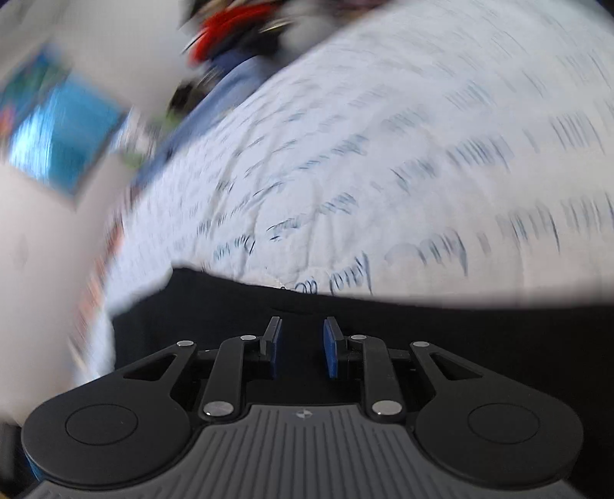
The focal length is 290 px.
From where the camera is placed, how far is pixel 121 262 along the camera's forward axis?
0.600 metres

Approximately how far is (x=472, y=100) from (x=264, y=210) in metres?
0.172

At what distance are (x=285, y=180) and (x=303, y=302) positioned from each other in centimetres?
11.7

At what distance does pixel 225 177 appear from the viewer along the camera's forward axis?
32.7 cm

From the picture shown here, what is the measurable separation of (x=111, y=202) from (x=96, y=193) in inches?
6.54

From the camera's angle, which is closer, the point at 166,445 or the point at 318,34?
the point at 166,445

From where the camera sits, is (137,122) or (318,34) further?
(137,122)

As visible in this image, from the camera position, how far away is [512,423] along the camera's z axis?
0.045m

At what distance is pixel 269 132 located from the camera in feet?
1.004

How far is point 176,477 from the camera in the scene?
0.037 meters

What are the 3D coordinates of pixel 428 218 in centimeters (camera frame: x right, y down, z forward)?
(5.6, -1.9, 12.2)

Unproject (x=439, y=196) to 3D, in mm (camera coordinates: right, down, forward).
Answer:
(62, -29, 123)

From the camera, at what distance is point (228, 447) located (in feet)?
0.153

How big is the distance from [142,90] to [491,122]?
10.844ft

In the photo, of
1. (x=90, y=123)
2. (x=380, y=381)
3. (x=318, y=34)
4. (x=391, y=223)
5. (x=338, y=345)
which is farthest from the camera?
(x=90, y=123)

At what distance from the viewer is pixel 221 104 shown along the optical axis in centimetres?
95.5

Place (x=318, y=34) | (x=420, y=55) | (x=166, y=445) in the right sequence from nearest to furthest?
(x=166, y=445), (x=420, y=55), (x=318, y=34)

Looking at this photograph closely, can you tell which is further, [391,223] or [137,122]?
[137,122]

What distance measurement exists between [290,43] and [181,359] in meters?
1.868

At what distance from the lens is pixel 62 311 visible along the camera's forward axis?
1.615 meters

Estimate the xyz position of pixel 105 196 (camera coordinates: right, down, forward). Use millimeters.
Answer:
(-1714, -535, 1993)

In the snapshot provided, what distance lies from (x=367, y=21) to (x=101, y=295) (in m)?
0.867

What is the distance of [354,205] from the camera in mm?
160
